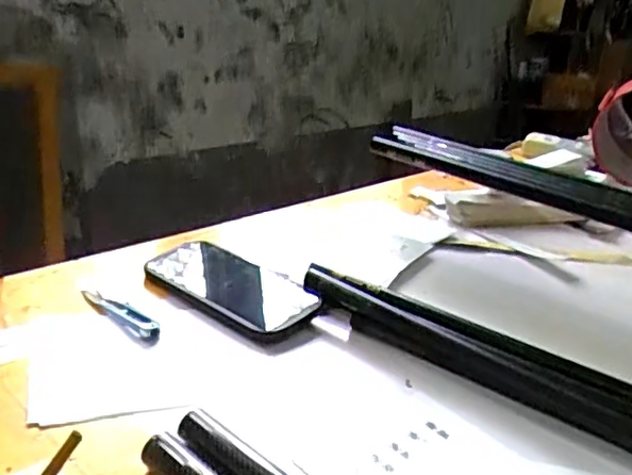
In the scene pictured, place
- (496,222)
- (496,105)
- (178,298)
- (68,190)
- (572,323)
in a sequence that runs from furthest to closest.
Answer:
(496,105) → (68,190) → (496,222) → (572,323) → (178,298)

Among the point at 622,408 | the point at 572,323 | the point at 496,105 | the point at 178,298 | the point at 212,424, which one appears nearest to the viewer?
the point at 212,424

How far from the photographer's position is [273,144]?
209.8cm

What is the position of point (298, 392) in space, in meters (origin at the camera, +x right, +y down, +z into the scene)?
(-0.013, 0.114, 0.469)

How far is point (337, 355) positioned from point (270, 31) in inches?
62.44

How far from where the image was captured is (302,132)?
2.10 meters

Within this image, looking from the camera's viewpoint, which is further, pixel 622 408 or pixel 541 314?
pixel 541 314

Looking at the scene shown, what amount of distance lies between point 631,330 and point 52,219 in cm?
149.4

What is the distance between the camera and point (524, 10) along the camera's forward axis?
255.8cm

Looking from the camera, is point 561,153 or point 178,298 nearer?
point 178,298

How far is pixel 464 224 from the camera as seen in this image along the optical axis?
81.2cm

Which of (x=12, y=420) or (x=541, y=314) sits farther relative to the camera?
(x=541, y=314)

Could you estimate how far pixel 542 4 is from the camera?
252.2 centimetres

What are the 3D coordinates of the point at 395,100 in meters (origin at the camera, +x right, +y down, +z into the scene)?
(0.307, -0.530, 2.468)

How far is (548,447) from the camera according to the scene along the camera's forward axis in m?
0.43

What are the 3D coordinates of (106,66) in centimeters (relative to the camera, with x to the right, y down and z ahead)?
(-51.8, -42.3, 157.8)

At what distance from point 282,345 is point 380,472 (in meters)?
0.15

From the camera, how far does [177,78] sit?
166.2cm

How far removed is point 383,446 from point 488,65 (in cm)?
241.8

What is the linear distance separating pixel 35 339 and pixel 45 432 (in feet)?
0.33

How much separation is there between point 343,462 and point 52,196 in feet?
4.78

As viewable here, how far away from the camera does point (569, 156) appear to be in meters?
1.05

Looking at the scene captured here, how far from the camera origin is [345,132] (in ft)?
7.17
